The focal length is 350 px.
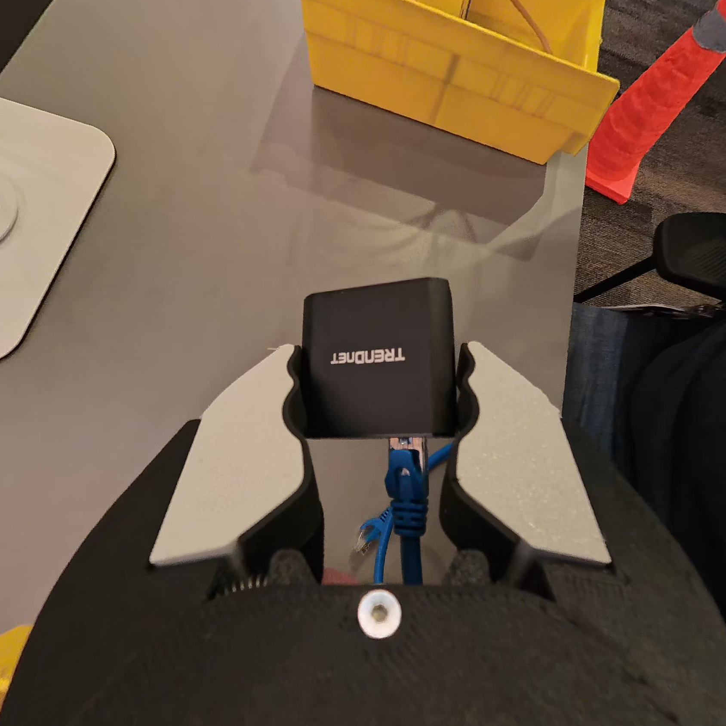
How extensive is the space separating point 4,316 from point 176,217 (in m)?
0.149

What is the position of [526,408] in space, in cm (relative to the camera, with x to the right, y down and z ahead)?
(4.4, 1.2, 9.0)

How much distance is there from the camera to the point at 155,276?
0.307 m

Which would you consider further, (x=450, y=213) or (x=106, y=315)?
(x=450, y=213)

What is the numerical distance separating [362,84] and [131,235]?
10.36 inches

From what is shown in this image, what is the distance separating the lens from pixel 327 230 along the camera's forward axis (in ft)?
1.101

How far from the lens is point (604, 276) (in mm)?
1195

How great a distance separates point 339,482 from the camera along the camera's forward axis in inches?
11.03

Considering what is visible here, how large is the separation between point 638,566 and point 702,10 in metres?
2.843

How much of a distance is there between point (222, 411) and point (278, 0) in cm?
51.2

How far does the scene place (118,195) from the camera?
0.322m

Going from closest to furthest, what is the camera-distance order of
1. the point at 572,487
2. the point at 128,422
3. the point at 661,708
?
the point at 661,708 → the point at 572,487 → the point at 128,422

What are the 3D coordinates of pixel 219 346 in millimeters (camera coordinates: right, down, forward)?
(-119, -13, 298)

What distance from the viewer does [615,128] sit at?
3.738ft

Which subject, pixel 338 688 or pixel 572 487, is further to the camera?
pixel 572 487

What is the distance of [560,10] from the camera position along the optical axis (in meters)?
0.400

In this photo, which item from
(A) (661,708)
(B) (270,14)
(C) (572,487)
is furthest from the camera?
(B) (270,14)

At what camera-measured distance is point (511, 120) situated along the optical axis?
1.126 feet

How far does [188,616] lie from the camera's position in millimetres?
49

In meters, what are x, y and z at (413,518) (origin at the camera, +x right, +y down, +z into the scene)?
(0.016, 0.047, 0.103)

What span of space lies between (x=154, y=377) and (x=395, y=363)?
9.86 inches

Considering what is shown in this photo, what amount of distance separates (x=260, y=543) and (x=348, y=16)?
398 mm

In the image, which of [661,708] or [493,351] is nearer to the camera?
[661,708]
